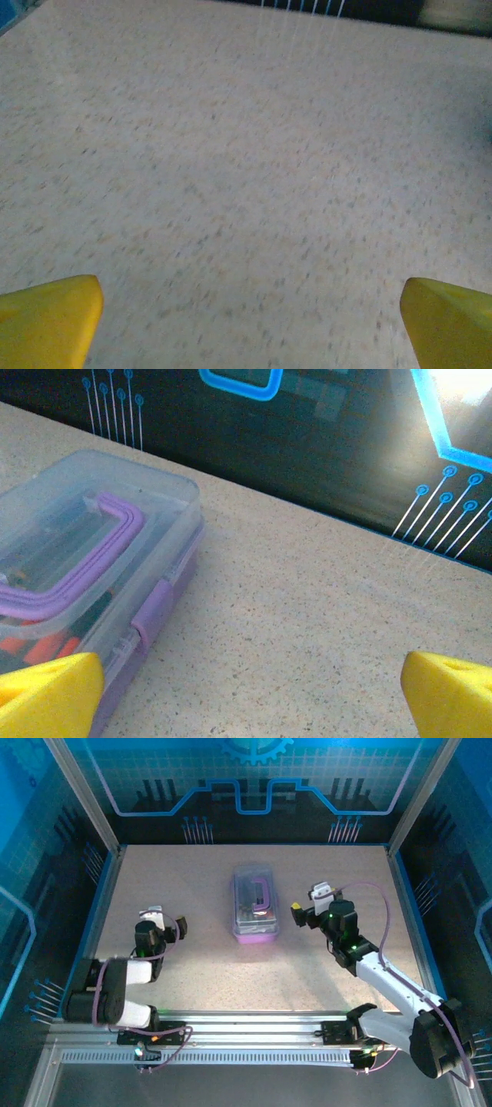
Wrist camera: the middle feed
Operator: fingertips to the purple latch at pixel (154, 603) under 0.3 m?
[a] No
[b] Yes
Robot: b
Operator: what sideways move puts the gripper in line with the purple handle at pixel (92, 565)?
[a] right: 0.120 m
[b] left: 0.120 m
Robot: b
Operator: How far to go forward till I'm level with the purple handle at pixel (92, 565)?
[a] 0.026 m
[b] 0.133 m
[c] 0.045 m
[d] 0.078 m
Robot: b
